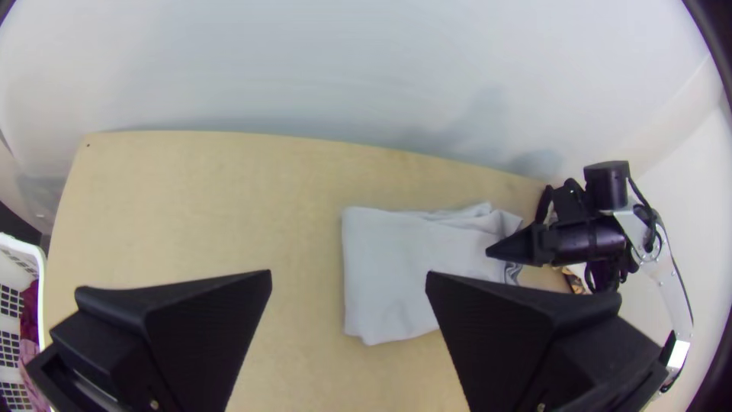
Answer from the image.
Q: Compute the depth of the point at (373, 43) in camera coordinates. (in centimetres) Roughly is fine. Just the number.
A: 30
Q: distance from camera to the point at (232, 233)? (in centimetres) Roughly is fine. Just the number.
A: 32
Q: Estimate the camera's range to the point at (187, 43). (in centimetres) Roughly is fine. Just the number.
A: 24
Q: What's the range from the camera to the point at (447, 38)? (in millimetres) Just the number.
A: 296
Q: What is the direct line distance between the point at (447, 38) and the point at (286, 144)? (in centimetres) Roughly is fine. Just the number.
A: 29
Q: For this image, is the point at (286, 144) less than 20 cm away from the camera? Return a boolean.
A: False
